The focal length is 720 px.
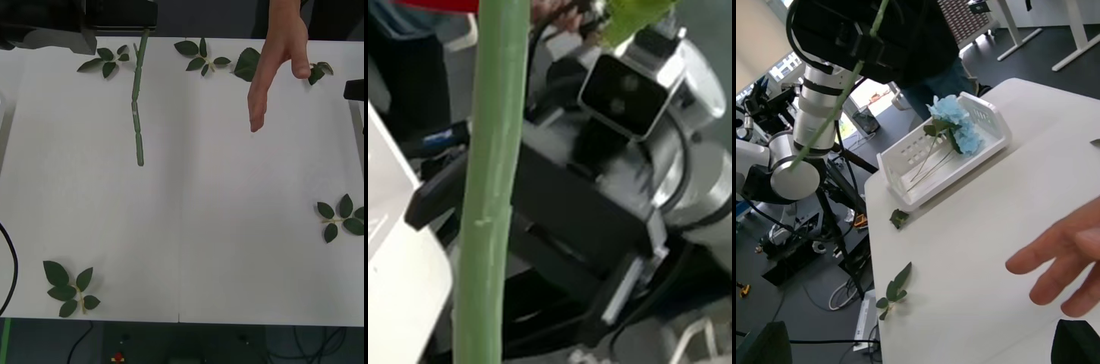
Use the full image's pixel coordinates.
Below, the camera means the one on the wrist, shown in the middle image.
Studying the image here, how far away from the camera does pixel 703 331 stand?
126.79 inches

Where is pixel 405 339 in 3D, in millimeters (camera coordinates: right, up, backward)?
(-191, -209, -931)

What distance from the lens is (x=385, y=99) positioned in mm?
1838

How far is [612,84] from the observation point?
1.177ft

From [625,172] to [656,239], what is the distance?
4.2 cm

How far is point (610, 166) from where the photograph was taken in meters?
0.386

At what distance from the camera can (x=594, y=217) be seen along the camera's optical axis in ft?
1.204

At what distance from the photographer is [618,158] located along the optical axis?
395mm

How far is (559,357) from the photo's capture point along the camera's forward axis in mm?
3447

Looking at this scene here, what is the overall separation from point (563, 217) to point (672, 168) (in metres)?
0.093

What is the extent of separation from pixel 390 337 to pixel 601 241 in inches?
23.78

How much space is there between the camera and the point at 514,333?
2492mm

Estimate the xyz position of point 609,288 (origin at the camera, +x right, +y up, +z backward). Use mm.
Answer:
(28, -52, -349)

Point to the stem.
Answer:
(494, 303)
